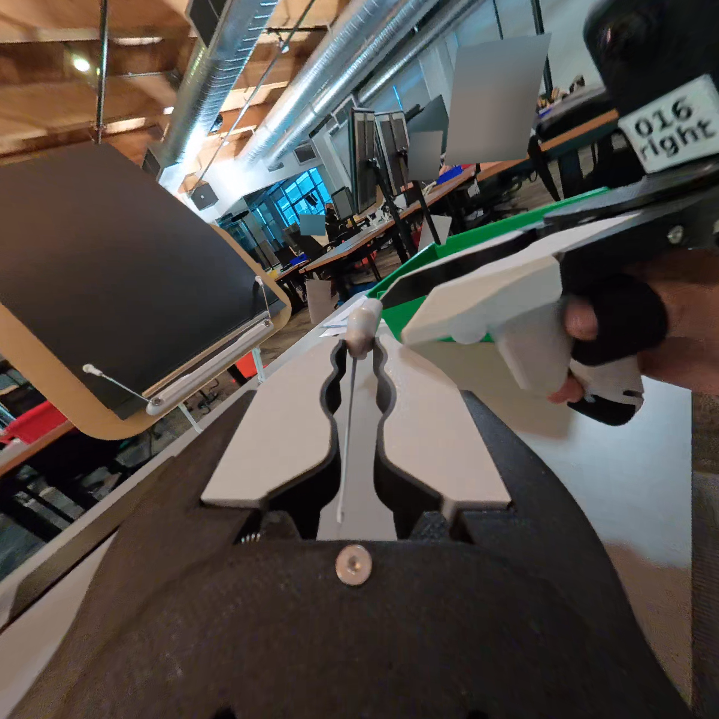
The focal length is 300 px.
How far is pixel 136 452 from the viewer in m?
2.920

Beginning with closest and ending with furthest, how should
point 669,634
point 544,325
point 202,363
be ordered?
point 544,325
point 669,634
point 202,363

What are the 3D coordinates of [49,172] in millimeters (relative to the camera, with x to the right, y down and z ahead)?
(-490, -295, 477)

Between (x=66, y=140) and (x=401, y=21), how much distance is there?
470.5 cm

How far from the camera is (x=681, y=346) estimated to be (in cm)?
14.3

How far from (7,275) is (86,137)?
18.661 feet

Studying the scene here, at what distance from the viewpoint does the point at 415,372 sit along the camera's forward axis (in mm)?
101

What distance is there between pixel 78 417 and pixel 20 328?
13.3 cm

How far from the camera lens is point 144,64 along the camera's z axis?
3499 mm

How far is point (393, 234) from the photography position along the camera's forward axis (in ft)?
9.099

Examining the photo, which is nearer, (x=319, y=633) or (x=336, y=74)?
(x=319, y=633)

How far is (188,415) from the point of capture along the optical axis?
472 mm

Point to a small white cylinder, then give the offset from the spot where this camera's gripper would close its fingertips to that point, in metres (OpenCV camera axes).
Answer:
[361, 325], offset (0.003, -0.006, -0.011)

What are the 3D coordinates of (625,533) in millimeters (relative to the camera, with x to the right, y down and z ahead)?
(155, 101, 176)

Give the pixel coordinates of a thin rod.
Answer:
(347, 431)

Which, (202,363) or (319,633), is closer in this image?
(319,633)

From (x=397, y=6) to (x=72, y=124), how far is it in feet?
13.498

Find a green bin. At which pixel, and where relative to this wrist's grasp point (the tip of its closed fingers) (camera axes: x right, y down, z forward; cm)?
(486,229), offset (21.7, -21.1, 36.7)

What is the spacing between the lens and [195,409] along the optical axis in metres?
3.286

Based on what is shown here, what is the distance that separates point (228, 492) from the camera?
0.065 m
